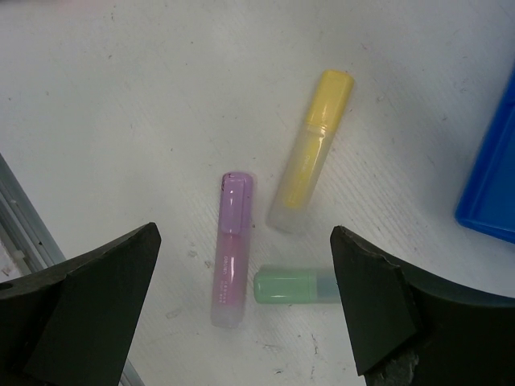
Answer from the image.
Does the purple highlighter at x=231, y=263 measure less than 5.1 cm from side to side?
Yes
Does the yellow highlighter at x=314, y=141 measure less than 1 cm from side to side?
No
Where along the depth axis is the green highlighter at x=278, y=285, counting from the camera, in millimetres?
227 mm
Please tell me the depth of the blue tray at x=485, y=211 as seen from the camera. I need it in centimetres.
18.8 cm
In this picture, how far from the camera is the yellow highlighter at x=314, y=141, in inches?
8.7 in
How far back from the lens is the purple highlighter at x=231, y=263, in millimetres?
234 mm
